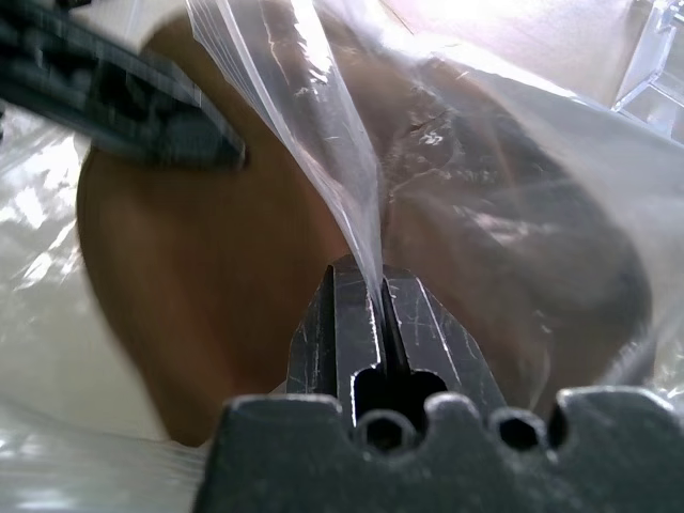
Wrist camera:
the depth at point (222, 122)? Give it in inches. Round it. 5in
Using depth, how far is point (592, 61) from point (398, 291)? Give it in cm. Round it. 33cm
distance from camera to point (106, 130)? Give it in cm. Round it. 11cm
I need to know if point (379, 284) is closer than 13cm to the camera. yes
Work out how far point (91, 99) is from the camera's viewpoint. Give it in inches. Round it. 4in
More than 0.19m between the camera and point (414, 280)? no
